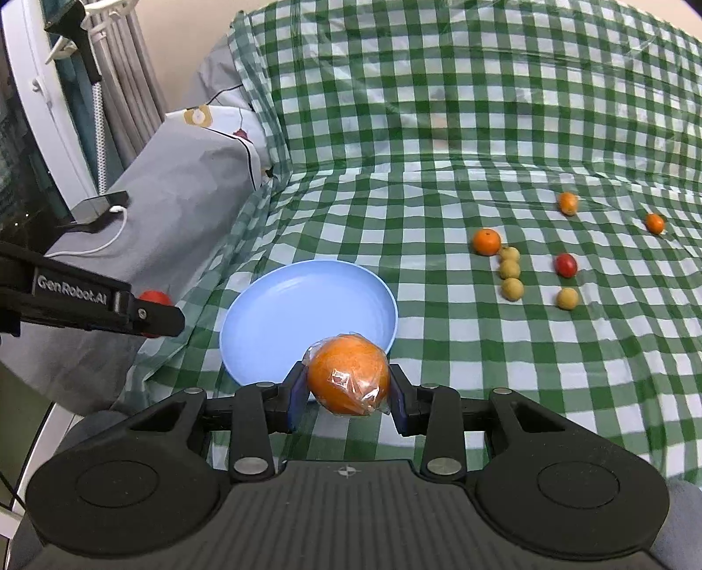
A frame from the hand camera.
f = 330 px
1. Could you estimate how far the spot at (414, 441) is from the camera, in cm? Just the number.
26.6
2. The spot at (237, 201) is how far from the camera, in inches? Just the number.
22.0
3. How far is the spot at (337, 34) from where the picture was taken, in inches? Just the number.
20.3
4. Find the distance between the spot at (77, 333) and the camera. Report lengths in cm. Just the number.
26.9
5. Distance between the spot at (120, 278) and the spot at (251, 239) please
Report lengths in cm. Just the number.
22.3
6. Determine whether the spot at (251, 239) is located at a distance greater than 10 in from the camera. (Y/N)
Y
